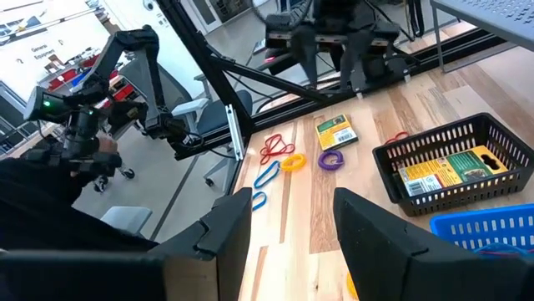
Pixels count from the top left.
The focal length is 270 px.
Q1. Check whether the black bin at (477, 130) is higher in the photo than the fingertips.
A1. Yes.

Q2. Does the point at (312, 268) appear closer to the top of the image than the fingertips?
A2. No.

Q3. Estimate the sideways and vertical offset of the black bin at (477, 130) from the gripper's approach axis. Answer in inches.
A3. 11.1 in to the right / 1.9 in down.

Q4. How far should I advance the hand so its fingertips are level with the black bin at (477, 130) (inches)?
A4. 10.4 in.

